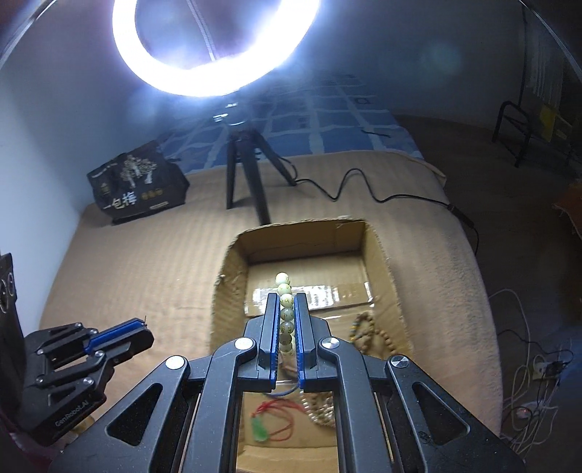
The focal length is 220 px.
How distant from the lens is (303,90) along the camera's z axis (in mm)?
840

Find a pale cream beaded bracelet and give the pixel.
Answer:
[286, 317]

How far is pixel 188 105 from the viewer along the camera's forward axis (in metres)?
0.853

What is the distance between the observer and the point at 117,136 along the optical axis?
0.629m

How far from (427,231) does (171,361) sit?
0.352m

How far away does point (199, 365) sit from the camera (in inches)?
2.64

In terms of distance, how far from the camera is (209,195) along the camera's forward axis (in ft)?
1.424

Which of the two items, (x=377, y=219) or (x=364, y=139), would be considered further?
(x=364, y=139)

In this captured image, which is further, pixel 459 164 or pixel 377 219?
pixel 459 164

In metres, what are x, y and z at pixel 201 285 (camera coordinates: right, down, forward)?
(-0.124, 0.064, 0.305)

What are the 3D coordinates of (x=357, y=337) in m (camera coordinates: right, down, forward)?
(0.077, 0.105, 0.220)

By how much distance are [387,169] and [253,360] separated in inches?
16.90

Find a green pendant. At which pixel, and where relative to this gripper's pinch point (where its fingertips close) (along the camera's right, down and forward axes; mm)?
(260, 430), offset (-28, 159, 39)

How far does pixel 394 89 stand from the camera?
3.705 feet

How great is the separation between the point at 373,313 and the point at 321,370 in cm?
19.1

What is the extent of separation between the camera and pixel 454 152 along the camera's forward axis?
3.066ft

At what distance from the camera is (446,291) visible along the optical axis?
0.769 ft

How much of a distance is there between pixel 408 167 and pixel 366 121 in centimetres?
27.4

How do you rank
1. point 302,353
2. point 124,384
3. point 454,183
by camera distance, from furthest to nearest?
point 454,183, point 124,384, point 302,353
